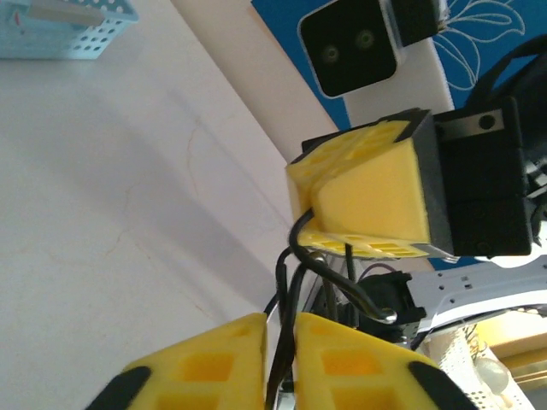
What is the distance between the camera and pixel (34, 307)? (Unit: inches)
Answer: about 9.4 inches
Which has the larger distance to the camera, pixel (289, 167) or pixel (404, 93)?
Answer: pixel (404, 93)
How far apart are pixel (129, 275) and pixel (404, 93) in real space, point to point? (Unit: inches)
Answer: about 10.7 inches
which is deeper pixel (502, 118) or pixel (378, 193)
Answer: pixel (502, 118)
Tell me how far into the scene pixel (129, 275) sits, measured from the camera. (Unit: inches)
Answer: about 12.2 inches
